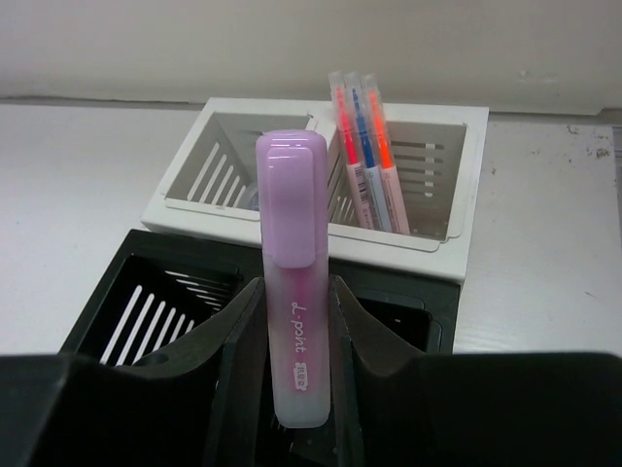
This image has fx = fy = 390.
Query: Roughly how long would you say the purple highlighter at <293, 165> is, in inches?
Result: 4.6 in.
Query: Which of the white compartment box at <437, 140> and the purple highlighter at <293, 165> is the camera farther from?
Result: The white compartment box.
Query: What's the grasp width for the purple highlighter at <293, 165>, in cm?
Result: 2.3 cm.
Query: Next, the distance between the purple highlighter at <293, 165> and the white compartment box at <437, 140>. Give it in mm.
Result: 131 mm.
